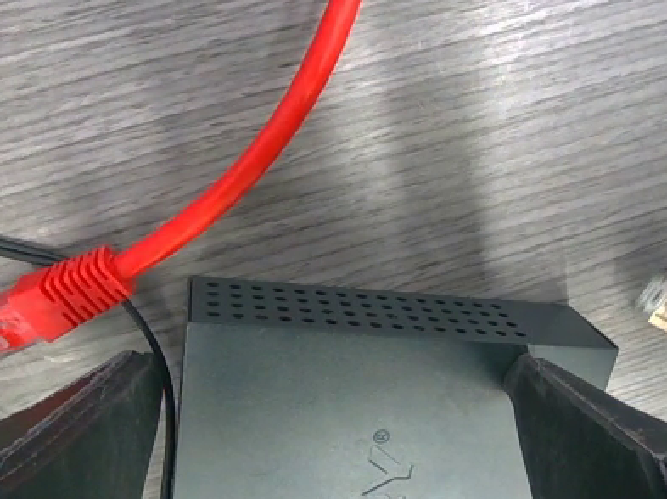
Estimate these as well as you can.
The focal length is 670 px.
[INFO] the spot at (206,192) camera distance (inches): 5.5
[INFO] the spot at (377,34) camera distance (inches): 5.6
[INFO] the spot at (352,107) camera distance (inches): 5.8
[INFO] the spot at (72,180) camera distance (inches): 5.6
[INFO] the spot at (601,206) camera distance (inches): 6.5
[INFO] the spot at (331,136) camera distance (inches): 5.9
